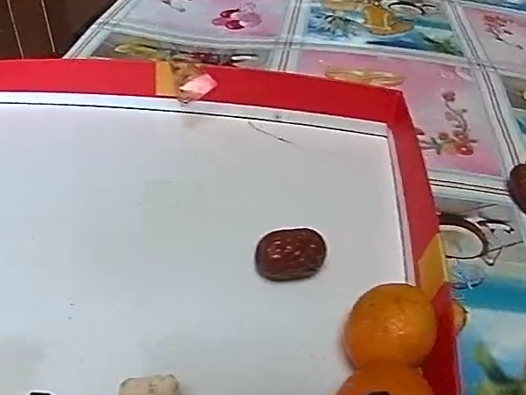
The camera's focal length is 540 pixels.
Q: How wide should I open the fingers to get around the red date?
A. 47 millimetres
B. 28 millimetres
C. 79 millimetres
A: B
Q: How far away from the viewer does the red date sit?
A. 364 millimetres
B. 660 millimetres
C. 201 millimetres
D. 1194 millimetres
A: C
